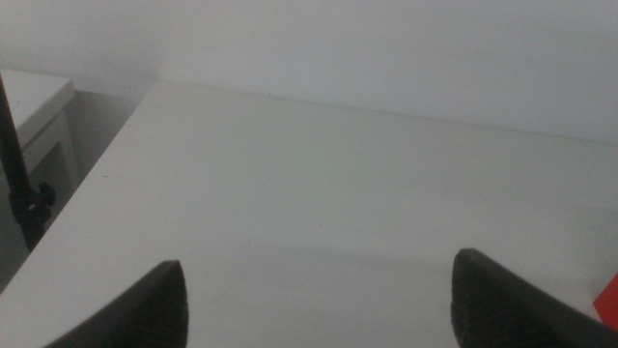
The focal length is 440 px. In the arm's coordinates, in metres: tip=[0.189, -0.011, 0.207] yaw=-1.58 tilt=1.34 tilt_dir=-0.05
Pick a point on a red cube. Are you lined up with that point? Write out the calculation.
Red cube: at (609, 302)
Where the gripper would land if lowered straight down: below the picture
Offset right in the picture ≈ 0.284 m
Offset up in the picture ≈ 0.164 m
Picture right, in the arm's axes = (cos(yaw), sin(yaw)) = (cos(-1.58), sin(-1.58)) = (-0.009, -1.000)
Picture up, in the arm's axes = (-sin(yaw), cos(yaw)) = (1.000, -0.009)
Move = offset right · picture right + offset up · picture up = 0.284 · (-0.009, -1.000) + 0.164 · (1.000, -0.009) = (0.161, -0.285) m
New position = tip + move = (0.189, -0.011) + (0.161, -0.285) = (0.350, -0.296) m
Length of the move = √(0.161² + (-0.285)²) = 0.327 m
Lined up (within 0.02 m)? 0.327 ≥ 0.02, so no
